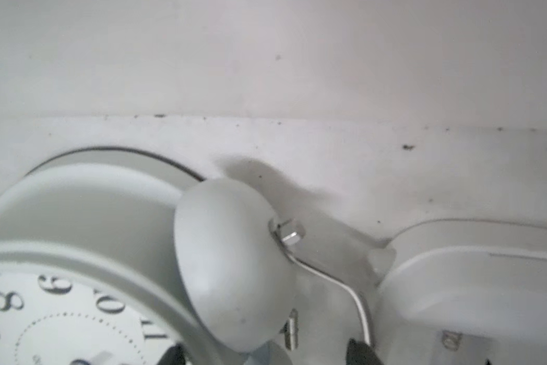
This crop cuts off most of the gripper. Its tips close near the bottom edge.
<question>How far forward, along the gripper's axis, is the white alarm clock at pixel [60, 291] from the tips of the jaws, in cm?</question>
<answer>1.9 cm</answer>
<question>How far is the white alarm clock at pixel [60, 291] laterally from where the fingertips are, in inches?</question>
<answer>left by 2.7 in</answer>
